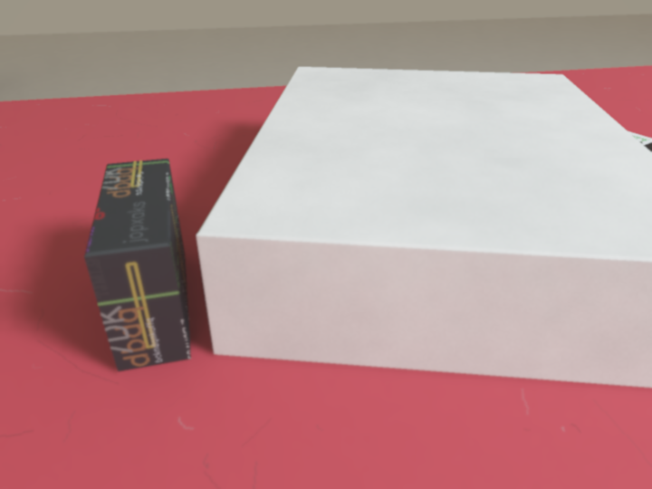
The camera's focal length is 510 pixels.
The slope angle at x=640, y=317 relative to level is 90°.
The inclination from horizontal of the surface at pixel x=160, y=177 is 0°.
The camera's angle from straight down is 58°.
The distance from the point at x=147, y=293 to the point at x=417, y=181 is 102 mm.
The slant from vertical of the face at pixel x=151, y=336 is 0°.
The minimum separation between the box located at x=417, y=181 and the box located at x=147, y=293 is 8 mm.
